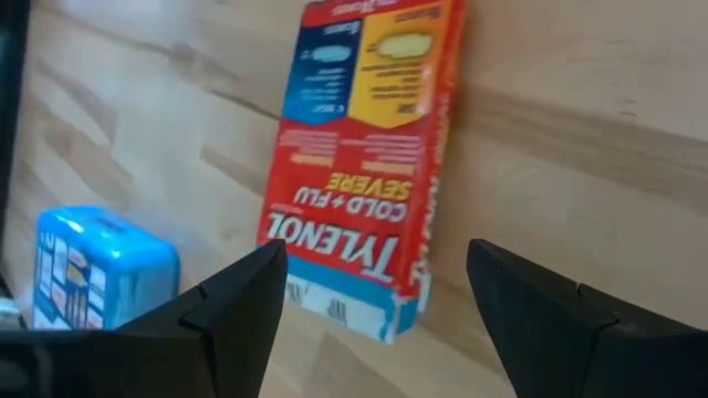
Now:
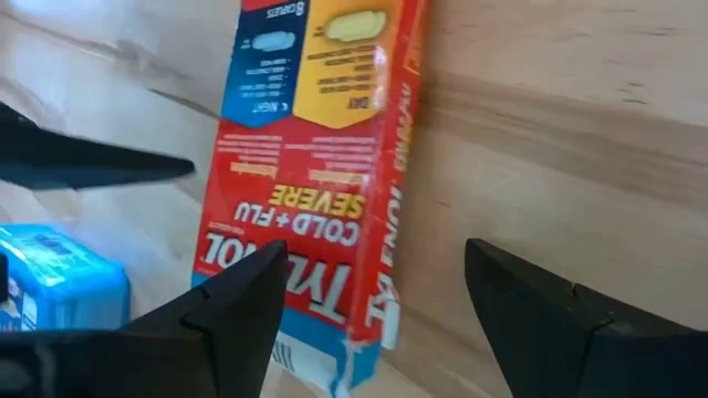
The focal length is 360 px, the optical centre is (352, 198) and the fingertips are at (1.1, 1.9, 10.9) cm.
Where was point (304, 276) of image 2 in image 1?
[357, 247]
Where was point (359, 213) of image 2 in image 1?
[406, 196]
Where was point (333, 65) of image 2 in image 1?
[384, 76]
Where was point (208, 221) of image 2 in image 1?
[270, 203]
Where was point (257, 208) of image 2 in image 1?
[315, 192]
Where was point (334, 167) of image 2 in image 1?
[385, 159]
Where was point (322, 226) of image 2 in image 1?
[373, 206]
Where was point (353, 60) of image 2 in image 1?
[401, 73]
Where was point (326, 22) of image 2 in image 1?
[378, 40]
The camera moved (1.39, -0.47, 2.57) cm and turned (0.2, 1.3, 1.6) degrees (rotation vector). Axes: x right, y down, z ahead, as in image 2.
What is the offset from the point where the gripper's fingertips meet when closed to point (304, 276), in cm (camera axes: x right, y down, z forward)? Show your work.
Same point in image 1: (357, 247)
Lens distortion: small
Without the rotation = (357, 247) rotated by (-0.2, -1.3, -1.6) degrees = (350, 248)
Parallax in x = 350 - 304 = 46 px
Pixels from centre = 350 - 352 = -2 px
Depth = (focal length * move right - pixels from centre * move ahead) / parallax = (360 * 1.39 - (-2) * 2.57) / 46 = (500.4 - (-5.14)) / 46 = 505.54 / 46 = 11.0 cm
Right of the camera = (x - centre x) * depth / focal length = (304 - 352) * 11.0 / 360 = -1.5 cm
Down from the camera = (y - centre y) * depth / focal length = (276 - 198) * 11.0 / 360 = 2.4 cm
Offset = (right, down, depth) - fingertips = (-1.5, 2.4, 11.0) - (1.1, 1.9, 10.9) = (-2.6, 0.5, 0.1) cm
Would the fingertips close on that exact spot? maybe
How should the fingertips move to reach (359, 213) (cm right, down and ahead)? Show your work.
Same point in image 1: (406, 196)
Lens distortion: small
Without the rotation = (406, 196) rotated by (-0.2, -1.3, -1.6) degrees = (398, 196)
Parallax in x = 398 - 359 = 39 px
Pixels from centre = 398 - 352 = 46 px
Depth = (focal length * move right - pixels from centre * move ahead) / parallax = (360 * 1.39 - 46 * 2.57) / 39 = (500.4 - 118.22) / 39 = 382.18 / 39 = 9.8 cm
Right of the camera = (x - centre x) * depth / focal length = (359 - 352) * 9.8 / 360 = 0.2 cm
Down from the camera = (y - centre y) * depth / focal length = (213 - 198) * 9.8 / 360 = 0.4 cm
Offset = (right, down, depth) - fingertips = (0.2, 0.4, 9.8) - (1.1, 1.9, 10.9) = (-0.9, -1.5, -1.1) cm
Would the fingertips close on that exact spot? maybe
